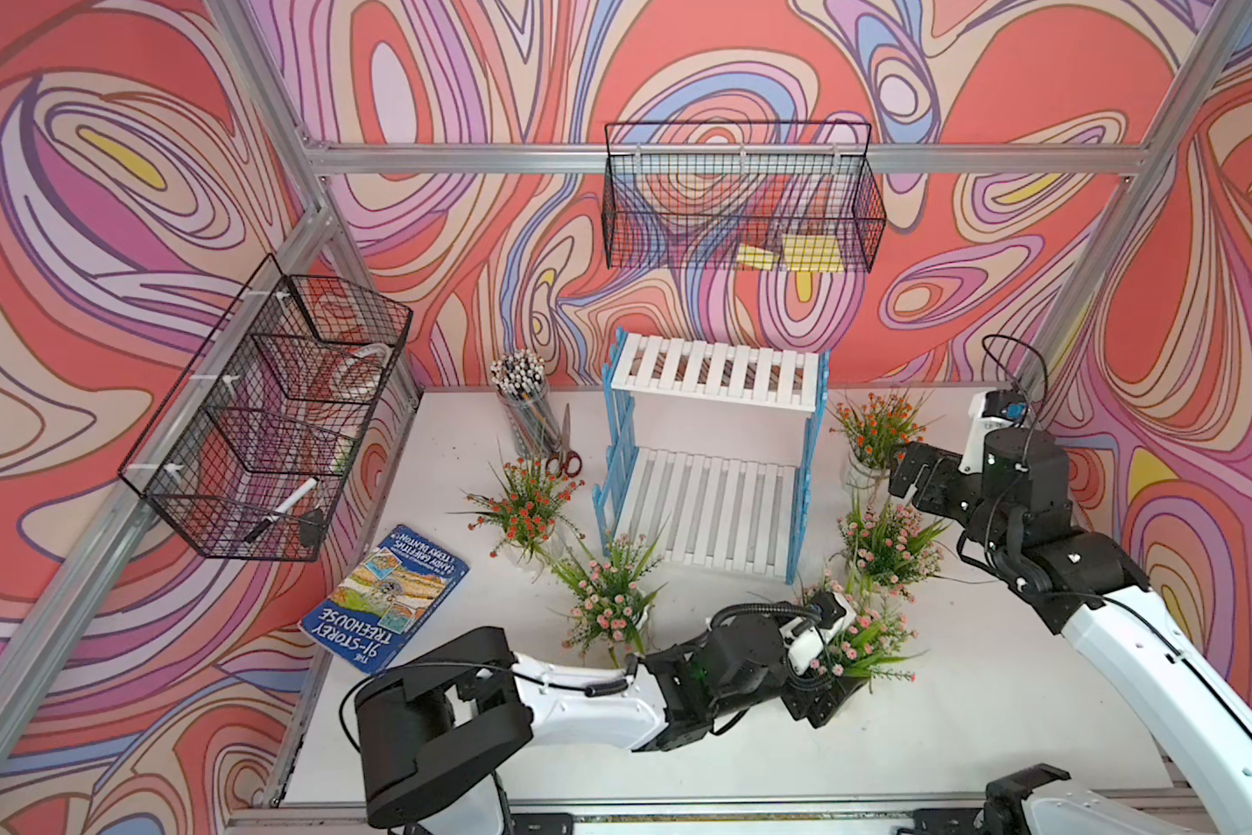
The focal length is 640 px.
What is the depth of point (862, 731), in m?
0.838
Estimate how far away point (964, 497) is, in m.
0.652
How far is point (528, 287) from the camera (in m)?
1.103
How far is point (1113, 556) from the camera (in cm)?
52.8
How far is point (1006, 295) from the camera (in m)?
1.132
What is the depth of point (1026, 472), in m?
0.547
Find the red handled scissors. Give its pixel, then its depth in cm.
(567, 463), 111.4 cm
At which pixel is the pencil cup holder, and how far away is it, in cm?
(517, 376), 98.6 cm
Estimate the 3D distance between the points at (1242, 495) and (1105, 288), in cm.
41.9
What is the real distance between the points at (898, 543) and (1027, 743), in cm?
30.8
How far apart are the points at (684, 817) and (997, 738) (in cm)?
41.0
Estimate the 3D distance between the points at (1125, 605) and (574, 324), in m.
0.933
